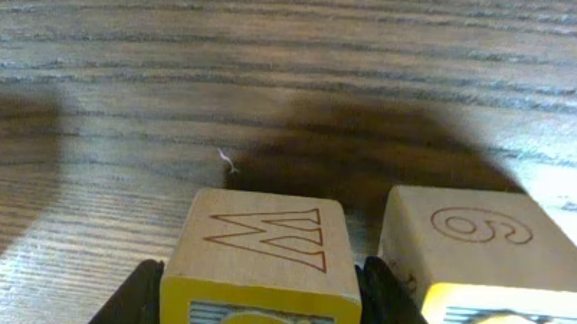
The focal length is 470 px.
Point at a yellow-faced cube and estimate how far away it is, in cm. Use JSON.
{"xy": [518, 303], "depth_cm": 7.3}
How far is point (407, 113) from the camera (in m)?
0.09
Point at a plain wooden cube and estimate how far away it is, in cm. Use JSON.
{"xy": [259, 295], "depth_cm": 7.1}
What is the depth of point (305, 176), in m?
0.10
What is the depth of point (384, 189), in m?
0.10
